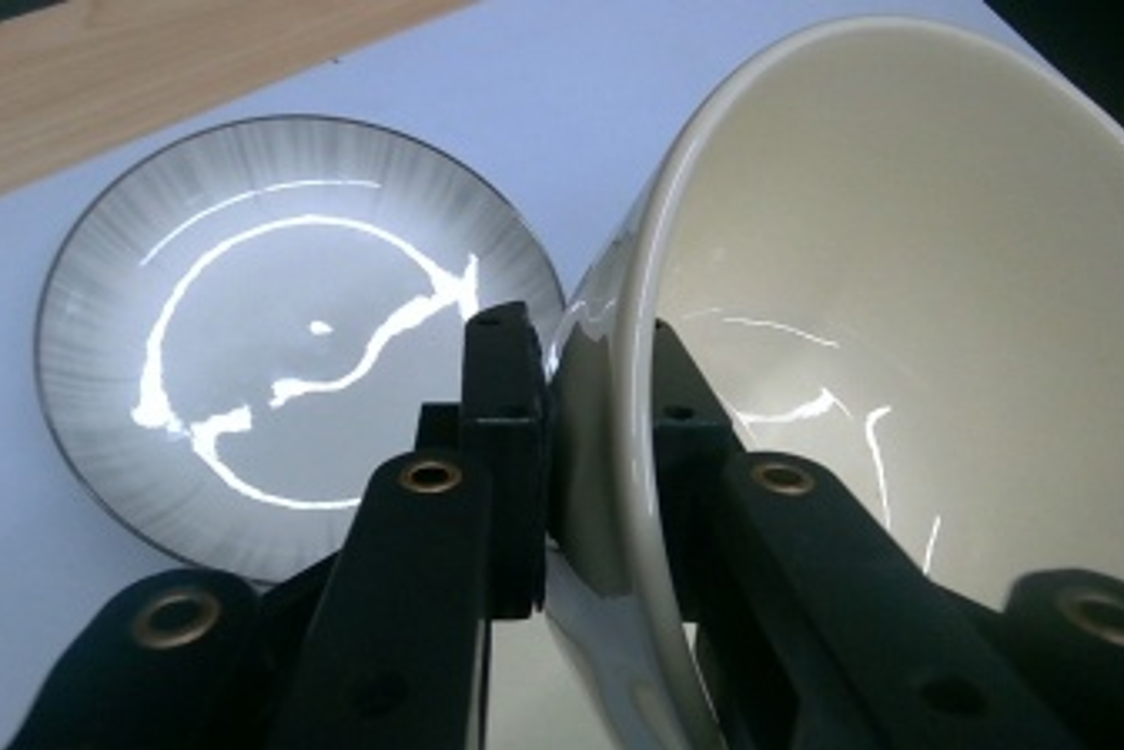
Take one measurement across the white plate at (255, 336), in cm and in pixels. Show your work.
True span ≈ 17.7 cm
Edge pixels: (95, 492), (440, 151)
Span in pixels = √((440 − 95)² + (492 − 151)²) = 485 px
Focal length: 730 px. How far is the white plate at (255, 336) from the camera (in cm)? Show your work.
Depth = focal length × true span / span in pixels = 730 × 17.7 / 485 = 26.6 cm
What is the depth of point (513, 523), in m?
0.084
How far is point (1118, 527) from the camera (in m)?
0.144
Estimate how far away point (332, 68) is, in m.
0.335
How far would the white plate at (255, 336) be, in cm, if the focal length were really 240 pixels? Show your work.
Depth = focal length × true span / span in pixels = 240 × 17.7 / 485 = 8.8 cm
